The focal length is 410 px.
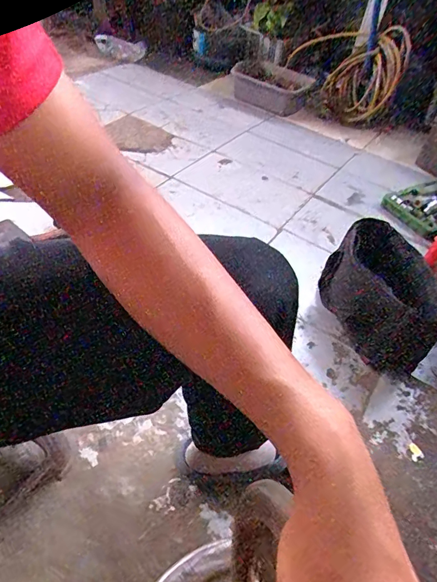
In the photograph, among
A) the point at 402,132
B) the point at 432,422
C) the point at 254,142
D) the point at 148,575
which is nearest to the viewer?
the point at 148,575

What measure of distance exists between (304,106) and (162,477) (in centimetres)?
166.9

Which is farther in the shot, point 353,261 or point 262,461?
point 353,261

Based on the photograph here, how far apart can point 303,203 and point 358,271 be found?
45.1 cm

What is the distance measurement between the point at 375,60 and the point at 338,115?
24.5cm

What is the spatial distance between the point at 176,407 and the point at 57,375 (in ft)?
1.368

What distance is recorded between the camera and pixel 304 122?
1785 mm

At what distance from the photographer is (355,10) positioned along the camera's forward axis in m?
1.705

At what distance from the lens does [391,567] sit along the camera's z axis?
0.659 feet

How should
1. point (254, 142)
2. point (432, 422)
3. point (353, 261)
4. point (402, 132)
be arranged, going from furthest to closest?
point (402, 132)
point (254, 142)
point (353, 261)
point (432, 422)

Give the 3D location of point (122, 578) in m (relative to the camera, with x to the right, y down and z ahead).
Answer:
(-0.138, 0.412, 0.587)

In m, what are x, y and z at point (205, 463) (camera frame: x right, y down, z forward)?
(-0.022, 0.294, 0.696)

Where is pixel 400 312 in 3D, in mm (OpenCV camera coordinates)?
(382, 46, 861)

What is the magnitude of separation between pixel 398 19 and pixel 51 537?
1906 millimetres

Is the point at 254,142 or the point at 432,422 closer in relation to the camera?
the point at 432,422

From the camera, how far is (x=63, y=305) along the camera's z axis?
0.394 metres

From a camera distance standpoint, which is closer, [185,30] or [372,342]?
[372,342]

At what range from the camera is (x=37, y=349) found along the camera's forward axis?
1.308 feet

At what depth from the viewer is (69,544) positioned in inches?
24.10

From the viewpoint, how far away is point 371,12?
5.122 feet

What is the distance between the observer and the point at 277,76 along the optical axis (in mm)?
1884

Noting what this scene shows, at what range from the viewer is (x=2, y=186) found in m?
1.196

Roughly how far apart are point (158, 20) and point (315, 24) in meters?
0.716
